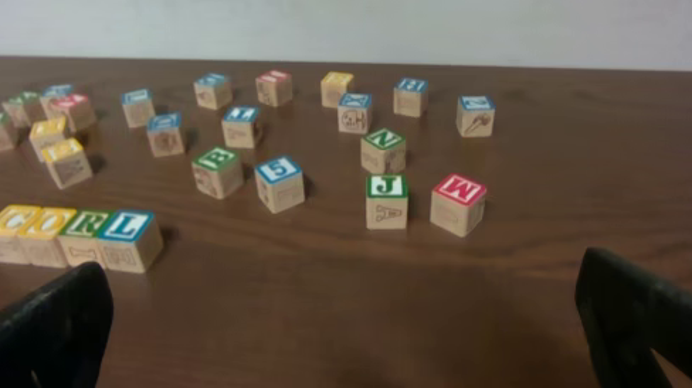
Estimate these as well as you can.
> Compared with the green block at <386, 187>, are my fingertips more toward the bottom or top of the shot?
bottom
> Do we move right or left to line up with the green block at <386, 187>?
right
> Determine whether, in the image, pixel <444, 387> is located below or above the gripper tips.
below
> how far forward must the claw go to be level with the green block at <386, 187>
~8.9 in
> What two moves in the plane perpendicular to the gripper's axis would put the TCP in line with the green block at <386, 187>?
1.5 in right / 4.4 in down
